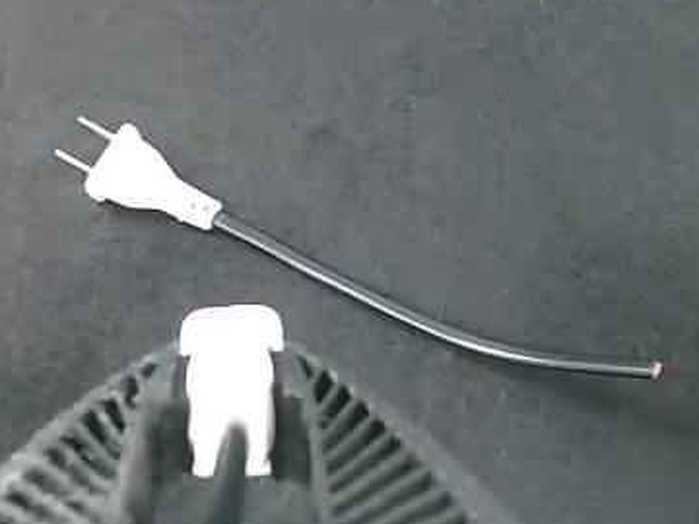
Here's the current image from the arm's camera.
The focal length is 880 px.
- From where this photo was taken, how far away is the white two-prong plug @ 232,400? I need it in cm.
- 12.4 cm.
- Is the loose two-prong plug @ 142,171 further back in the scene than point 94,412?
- Yes.
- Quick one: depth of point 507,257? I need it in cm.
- 24.7 cm.
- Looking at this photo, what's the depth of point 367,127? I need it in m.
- 0.264 m.
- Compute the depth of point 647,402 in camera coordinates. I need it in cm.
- 23.1 cm.
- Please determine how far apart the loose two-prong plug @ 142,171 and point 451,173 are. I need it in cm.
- 9.1 cm.
